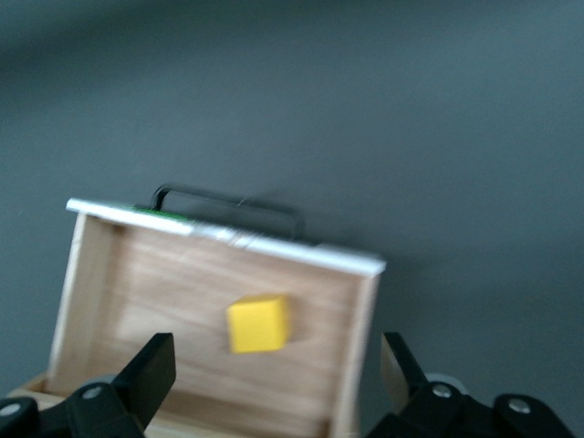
Prompt: How far does the camera sit from the block near column 260, row 323?
Response: About 34.7 cm.

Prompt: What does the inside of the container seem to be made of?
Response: It looks like it's made of pale wood.

Prompt: How far back from the lens is the point at column 18, row 119?
Response: About 53.5 cm.

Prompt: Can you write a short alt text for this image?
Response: A yellow block in an open wooden drawer, seen between two black gripper fingers.

Prompt: Need to know the nearer one: the point at column 547, row 321 or the point at column 472, row 414.
Response: The point at column 472, row 414.

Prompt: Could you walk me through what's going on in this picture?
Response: An open wooden drawer with a black handle sits tilted against a plain dark grey surface, with a single yellow block inside it. Two black gripper fingers reach in from the bottom of the view. The picture is a little blurry.

Prompt: Compare the depth of the handle near column 228, row 203 and the point at column 401, row 349; which is closer to the camera?
Response: The point at column 401, row 349.

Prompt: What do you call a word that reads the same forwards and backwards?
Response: A palindrome

